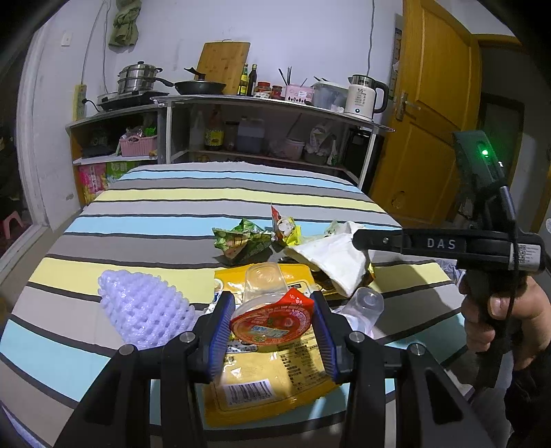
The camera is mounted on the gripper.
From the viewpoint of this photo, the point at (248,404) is 100 mm away.
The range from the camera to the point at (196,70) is 953 mm.
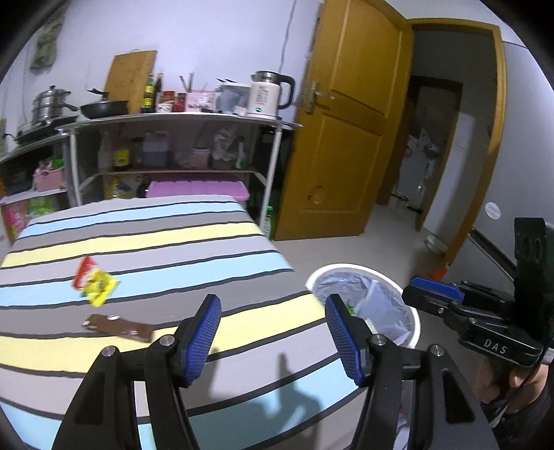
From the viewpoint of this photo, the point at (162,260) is 293 mm away.
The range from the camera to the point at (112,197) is 1019 mm.
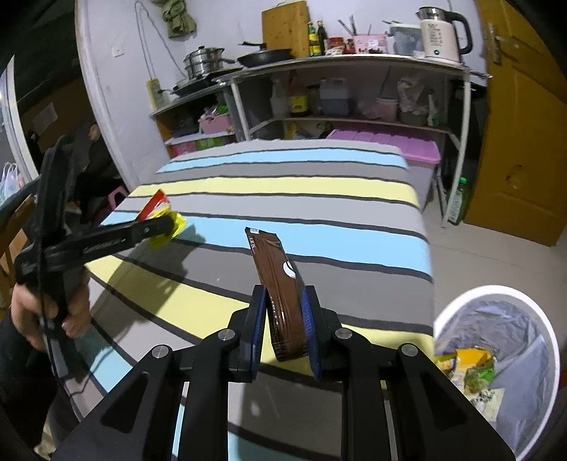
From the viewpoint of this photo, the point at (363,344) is 68 mm away.
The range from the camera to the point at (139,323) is 177 mm.
